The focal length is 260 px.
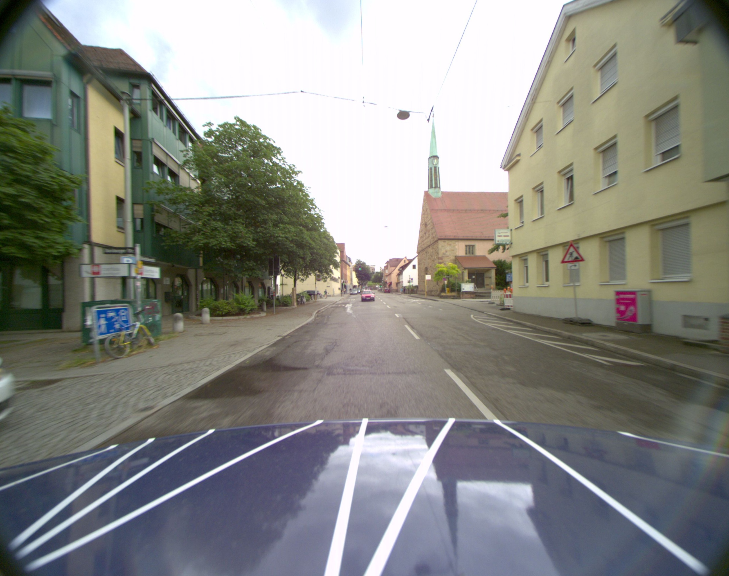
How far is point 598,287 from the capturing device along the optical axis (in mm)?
8684

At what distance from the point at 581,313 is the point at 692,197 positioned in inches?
181

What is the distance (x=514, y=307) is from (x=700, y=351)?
8.53m

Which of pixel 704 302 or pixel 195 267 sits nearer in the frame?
pixel 704 302

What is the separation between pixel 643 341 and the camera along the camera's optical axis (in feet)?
22.8

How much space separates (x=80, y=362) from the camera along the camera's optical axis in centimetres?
635

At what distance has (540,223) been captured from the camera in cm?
1140

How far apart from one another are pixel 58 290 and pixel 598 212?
20101mm

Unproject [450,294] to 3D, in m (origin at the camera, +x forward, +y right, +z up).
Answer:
(32.96, 10.85, -0.47)

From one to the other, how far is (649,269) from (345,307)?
64.0 feet

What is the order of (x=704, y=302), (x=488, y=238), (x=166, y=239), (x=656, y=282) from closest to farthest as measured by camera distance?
(x=704, y=302), (x=656, y=282), (x=166, y=239), (x=488, y=238)

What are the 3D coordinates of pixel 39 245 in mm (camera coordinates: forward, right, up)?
(7083, -9031, 1239)

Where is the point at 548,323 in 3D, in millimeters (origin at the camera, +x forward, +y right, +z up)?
(10452, 7470, -1332)

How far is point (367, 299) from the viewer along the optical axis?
105ft

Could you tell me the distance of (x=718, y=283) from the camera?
5665 millimetres

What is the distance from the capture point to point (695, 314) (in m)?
6.10

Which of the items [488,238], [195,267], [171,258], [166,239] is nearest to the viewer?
[166,239]

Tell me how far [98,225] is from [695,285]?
64.9 ft

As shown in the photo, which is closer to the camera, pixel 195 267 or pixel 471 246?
pixel 195 267

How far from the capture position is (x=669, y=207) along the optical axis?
6436 millimetres

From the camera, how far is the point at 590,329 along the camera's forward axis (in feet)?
28.5

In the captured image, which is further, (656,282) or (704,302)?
(656,282)

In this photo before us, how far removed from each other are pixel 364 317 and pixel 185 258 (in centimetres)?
1187
